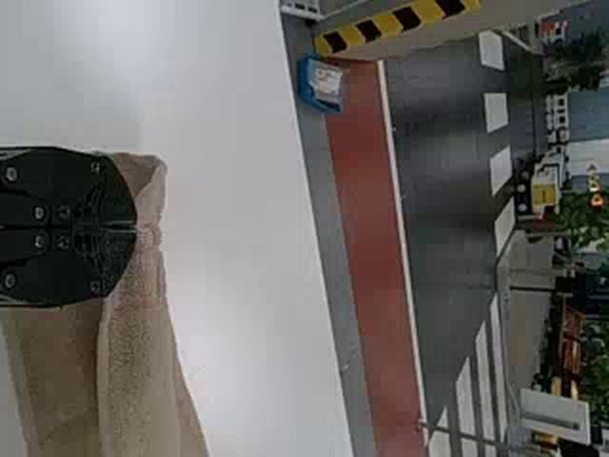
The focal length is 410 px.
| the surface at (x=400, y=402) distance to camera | 311.8 centimeters |
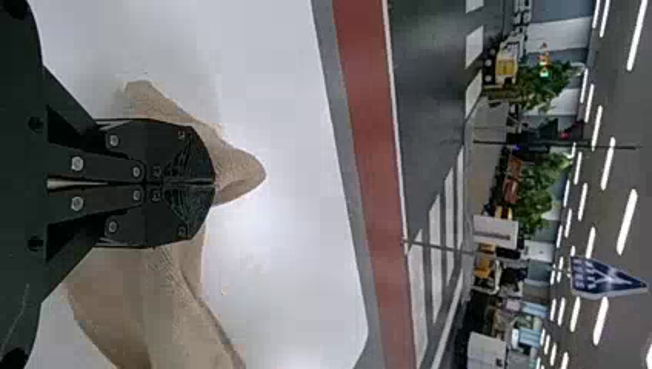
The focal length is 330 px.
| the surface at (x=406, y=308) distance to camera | 412.7 centimeters |
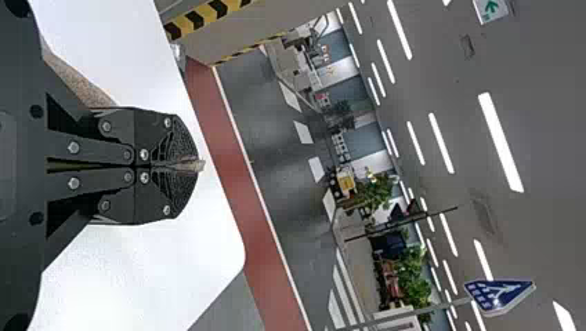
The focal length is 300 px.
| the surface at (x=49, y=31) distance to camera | 28.9 centimeters |
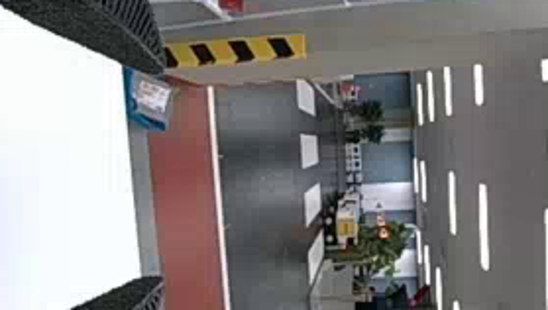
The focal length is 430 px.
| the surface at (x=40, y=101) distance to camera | 40.0 centimeters |
